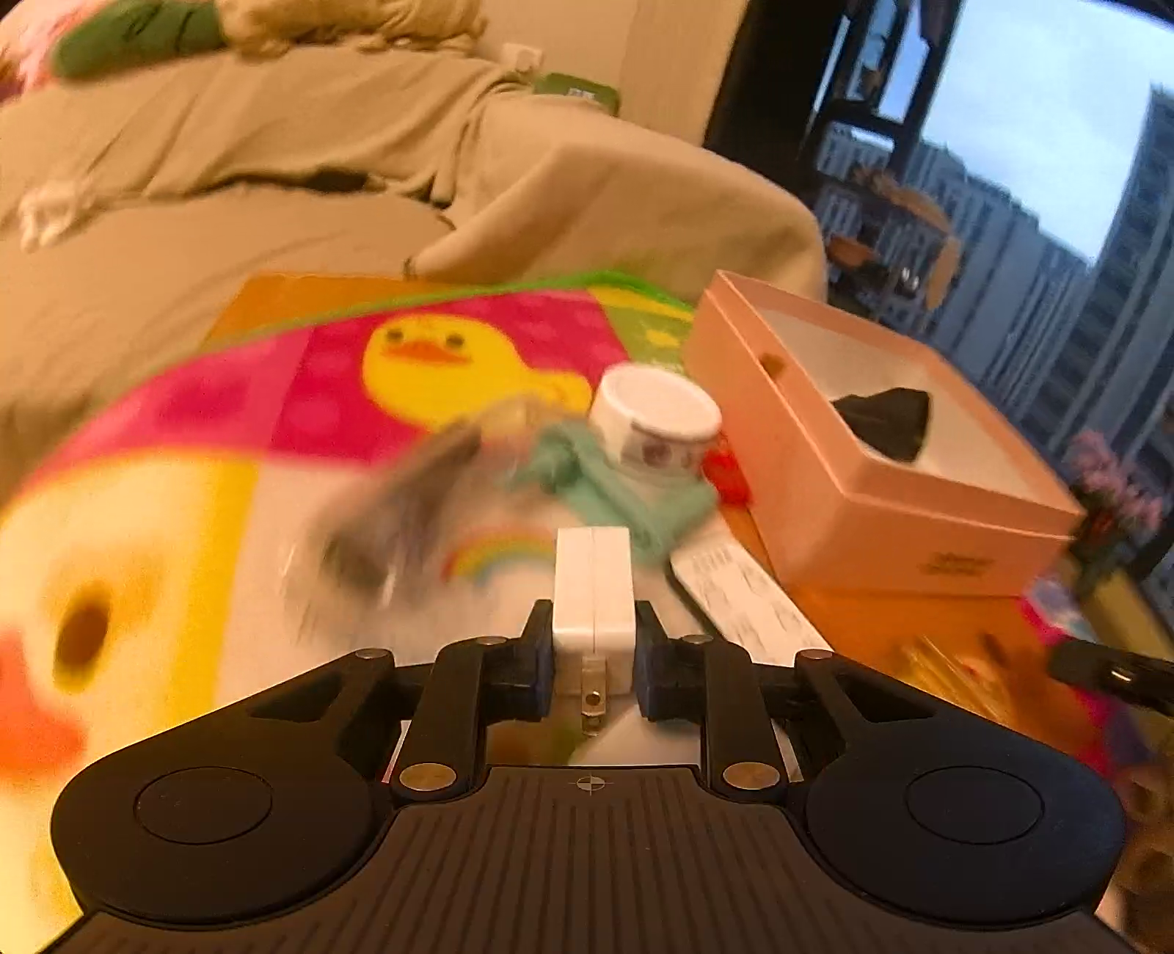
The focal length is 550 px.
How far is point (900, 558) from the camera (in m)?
0.217
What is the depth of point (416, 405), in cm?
24.3
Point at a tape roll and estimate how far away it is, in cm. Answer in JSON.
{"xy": [654, 422], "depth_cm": 21.3}
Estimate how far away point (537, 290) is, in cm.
38.7
